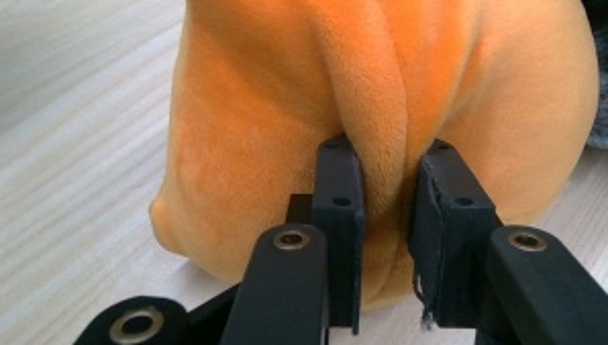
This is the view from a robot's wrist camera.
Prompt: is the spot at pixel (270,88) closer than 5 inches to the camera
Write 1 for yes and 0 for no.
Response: 1

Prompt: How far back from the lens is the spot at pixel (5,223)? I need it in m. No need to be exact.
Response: Approx. 0.18 metres

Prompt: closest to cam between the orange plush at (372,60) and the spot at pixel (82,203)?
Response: The orange plush at (372,60)

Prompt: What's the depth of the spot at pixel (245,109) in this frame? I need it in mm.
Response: Approx. 94 millimetres

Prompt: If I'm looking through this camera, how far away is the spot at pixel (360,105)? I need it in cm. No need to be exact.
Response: Approx. 8 centimetres

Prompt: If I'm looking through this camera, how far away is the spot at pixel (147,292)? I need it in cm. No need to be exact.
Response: Approx. 16 centimetres

